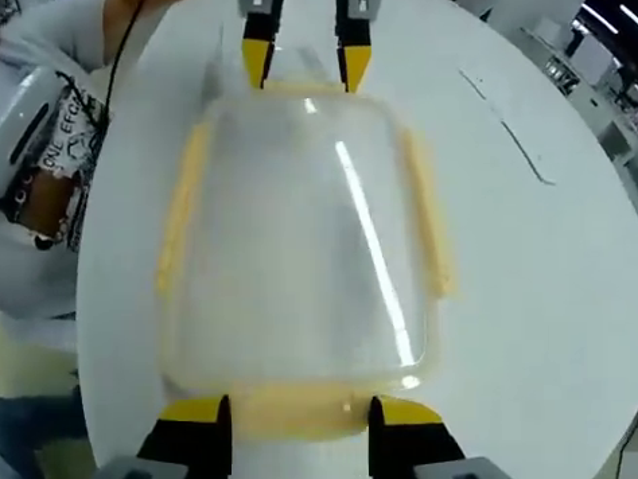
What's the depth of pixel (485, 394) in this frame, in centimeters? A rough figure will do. It's 19 cm away.
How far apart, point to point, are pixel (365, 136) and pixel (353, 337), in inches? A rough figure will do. 8 in
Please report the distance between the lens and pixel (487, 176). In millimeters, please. It's about 301 mm away.
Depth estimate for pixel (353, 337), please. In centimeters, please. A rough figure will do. Somewhere near 19 cm.
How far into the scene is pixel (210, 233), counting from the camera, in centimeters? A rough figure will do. Approximately 22 cm.
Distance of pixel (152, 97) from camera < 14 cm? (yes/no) No.
